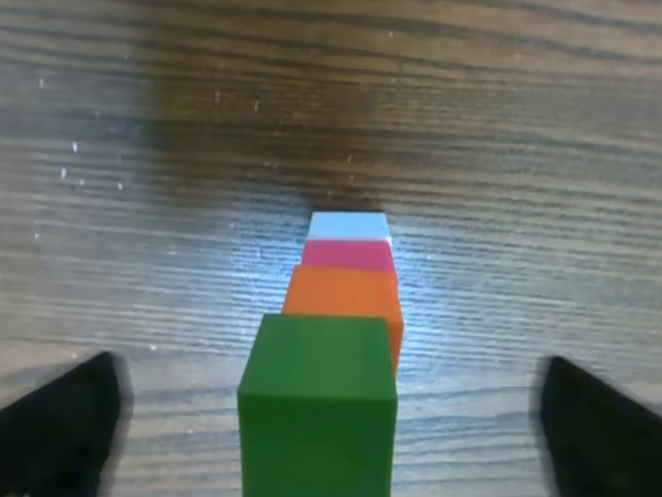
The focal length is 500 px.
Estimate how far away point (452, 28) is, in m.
0.158
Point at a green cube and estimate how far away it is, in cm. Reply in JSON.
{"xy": [317, 394], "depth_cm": 8.3}
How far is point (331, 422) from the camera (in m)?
0.084
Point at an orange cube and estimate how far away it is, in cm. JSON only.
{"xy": [331, 290], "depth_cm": 11.6}
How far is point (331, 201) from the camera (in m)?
0.176
